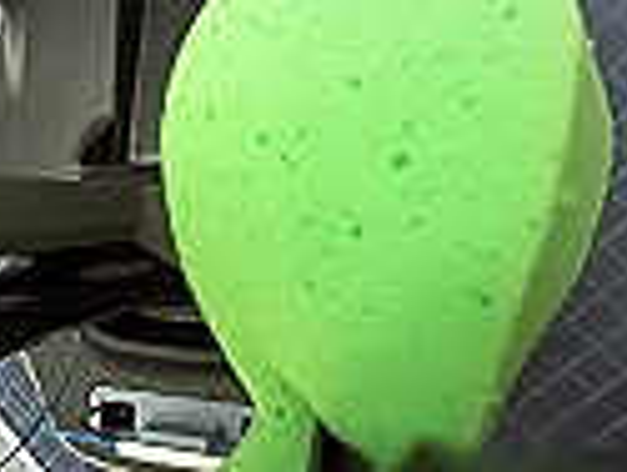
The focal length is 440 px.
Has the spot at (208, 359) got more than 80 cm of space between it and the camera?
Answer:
Nope.
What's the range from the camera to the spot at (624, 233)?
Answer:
Approx. 60.7 cm.
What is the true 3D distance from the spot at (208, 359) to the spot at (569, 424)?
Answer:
Approx. 56.2 cm.
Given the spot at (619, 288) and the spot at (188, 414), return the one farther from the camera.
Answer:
The spot at (619, 288).
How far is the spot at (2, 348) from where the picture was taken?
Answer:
Approx. 18.6 cm.
